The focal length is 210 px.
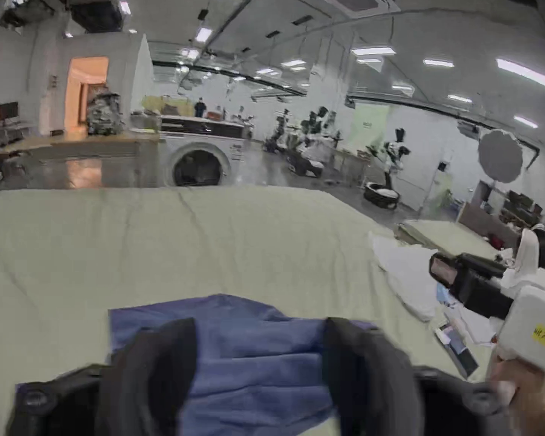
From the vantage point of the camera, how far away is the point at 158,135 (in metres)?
1.094

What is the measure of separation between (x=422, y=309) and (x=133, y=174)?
5.306 feet

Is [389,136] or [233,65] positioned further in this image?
[233,65]

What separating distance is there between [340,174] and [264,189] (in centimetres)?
509.8

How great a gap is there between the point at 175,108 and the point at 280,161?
10.705 ft

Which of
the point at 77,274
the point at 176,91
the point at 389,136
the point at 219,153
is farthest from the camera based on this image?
the point at 176,91

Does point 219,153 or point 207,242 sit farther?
point 219,153

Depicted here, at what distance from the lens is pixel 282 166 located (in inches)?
203.77

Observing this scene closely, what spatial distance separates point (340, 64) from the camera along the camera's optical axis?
565.3cm

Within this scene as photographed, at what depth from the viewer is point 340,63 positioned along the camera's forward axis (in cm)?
562.9

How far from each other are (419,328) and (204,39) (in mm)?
8031

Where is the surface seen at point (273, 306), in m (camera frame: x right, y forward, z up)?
(0.003, 0.389, -0.169)

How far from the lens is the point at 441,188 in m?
4.242

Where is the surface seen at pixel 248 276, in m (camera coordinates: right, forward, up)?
(-0.053, 0.459, -0.130)

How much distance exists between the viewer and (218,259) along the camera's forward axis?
1.600 ft

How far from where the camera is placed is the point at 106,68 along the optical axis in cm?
350.6

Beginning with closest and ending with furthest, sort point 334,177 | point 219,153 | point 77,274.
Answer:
point 77,274 → point 219,153 → point 334,177

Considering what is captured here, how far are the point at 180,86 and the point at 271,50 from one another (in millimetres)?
3744

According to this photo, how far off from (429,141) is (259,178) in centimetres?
378.0

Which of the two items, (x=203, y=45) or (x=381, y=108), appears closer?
(x=381, y=108)

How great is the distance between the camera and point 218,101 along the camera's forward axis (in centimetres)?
672.7

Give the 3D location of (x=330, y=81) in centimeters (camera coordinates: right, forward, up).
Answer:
(190.6, 585.3, 432.8)

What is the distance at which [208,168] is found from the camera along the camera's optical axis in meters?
1.497
